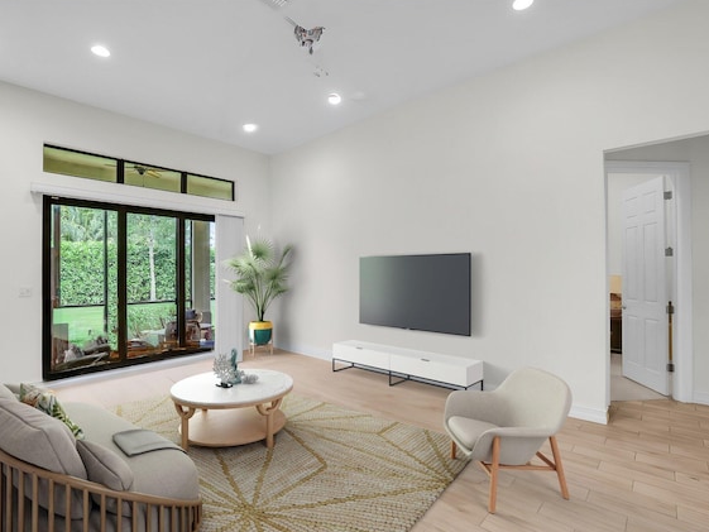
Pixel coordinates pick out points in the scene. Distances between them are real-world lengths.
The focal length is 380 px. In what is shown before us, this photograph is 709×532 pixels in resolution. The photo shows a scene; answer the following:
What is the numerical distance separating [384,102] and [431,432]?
363 centimetres

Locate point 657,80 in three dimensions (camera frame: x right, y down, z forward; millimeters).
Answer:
(2354, -1445, 3027)

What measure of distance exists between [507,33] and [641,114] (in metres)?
1.26

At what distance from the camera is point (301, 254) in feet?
19.2

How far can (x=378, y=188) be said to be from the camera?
16.0 feet

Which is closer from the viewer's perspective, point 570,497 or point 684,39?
point 570,497

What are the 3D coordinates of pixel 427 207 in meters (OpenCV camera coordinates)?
(0.84, -0.67, 4.40)

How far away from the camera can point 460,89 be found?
13.6 ft

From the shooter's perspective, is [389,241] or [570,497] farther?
[389,241]

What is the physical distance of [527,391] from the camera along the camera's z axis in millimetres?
2513

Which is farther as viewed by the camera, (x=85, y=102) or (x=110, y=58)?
(x=85, y=102)

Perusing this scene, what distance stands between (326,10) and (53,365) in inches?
184

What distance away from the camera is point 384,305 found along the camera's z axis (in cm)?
471

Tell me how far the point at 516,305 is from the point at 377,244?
1842 millimetres

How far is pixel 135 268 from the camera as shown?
16.2ft

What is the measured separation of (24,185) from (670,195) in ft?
21.9

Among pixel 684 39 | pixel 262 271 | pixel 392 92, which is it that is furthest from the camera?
pixel 262 271

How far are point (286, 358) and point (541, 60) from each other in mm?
4725

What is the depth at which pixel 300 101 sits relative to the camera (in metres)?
4.46

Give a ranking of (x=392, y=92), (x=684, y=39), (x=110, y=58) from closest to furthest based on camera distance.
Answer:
(x=684, y=39)
(x=110, y=58)
(x=392, y=92)

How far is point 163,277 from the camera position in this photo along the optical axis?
17.2 ft

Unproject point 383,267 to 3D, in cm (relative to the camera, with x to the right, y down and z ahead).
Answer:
(35, 1, 473)

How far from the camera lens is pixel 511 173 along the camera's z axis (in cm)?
379
